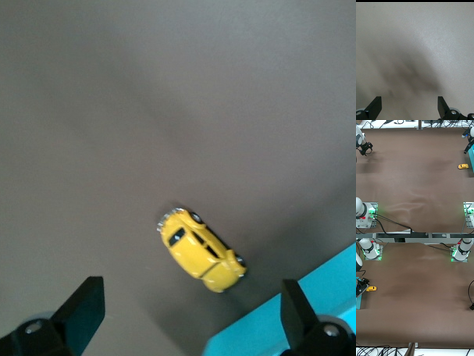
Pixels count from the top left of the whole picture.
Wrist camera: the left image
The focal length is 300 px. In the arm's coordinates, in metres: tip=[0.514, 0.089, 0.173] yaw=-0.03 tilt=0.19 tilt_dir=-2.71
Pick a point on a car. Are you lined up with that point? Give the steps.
Car: at (201, 250)
Where the gripper would land: (230, 197)
Offset right in the image ≈ -0.028 m
Offset up in the image ≈ -0.050 m
Image right, in the arm's axes = (cos(yaw), sin(yaw)) = (cos(-0.03), sin(-0.03)) = (1.000, -0.030)
Image up, in the arm's axes = (-sin(yaw), cos(yaw)) = (0.030, 1.000)
Move = offset right · image right + offset up · image up = -0.028 · (1.000, -0.030) + (-0.050) · (0.030, 1.000) = (-0.030, -0.049) m
Goal = tip + move = (0.514, 0.089) + (-0.030, -0.049) = (0.484, 0.040) m
Length of the move = √((-0.030)² + (-0.049)²) = 0.057 m
Lined up (within 0.02 m)? 0.057 ≥ 0.02, so no
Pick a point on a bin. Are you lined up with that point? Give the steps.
Bin: at (353, 298)
Where the gripper would land: (230, 197)
Offset right in the image ≈ 0.111 m
Offset up in the image ≈ -0.059 m
Image right, in the arm's axes = (cos(yaw), sin(yaw)) = (cos(-0.03), sin(-0.03)) = (1.000, -0.030)
Image up, in the arm's axes = (-sin(yaw), cos(yaw)) = (0.030, 1.000)
Move = offset right · image right + offset up · image up = 0.111 · (1.000, -0.030) + (-0.059) · (0.030, 1.000) = (0.109, -0.062) m
Goal = tip + move = (0.514, 0.089) + (0.109, -0.062) = (0.623, 0.027) m
Length of the move = √(0.109² + (-0.062)²) = 0.125 m
Lined up (within 0.02 m)? 0.125 ≥ 0.02, so no
